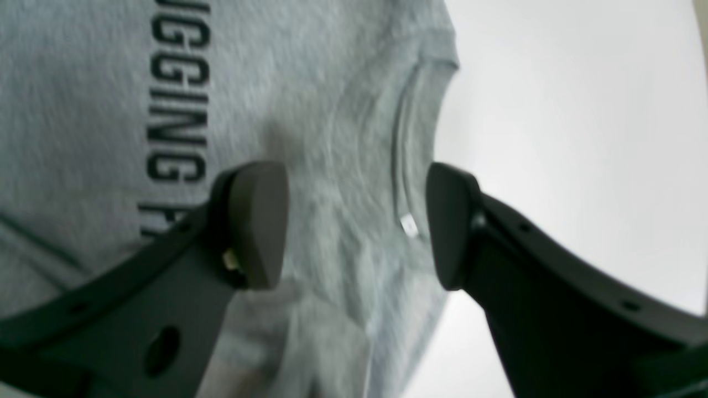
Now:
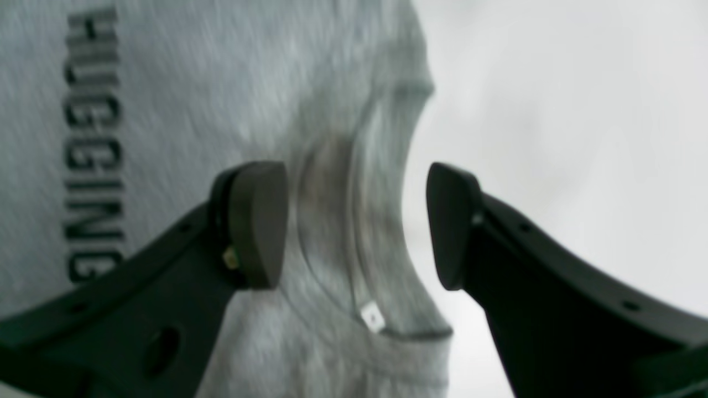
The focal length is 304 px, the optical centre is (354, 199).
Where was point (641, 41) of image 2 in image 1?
[501, 38]
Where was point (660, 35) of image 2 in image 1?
[513, 34]
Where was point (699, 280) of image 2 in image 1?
[534, 210]
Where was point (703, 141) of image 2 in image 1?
[538, 112]
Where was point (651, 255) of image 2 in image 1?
[503, 191]
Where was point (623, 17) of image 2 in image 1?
[489, 19]
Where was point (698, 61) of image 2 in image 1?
[537, 56]
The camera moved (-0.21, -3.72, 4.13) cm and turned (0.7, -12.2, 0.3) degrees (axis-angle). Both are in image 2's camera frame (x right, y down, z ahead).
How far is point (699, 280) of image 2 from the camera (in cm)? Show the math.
In image 1: (534, 210)
Lens distortion: too large to triangulate
Depth ≈ 17.4 cm
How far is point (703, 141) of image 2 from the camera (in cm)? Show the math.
In image 1: (538, 112)
Lens distortion: too large to triangulate
Depth ≈ 17.8 cm
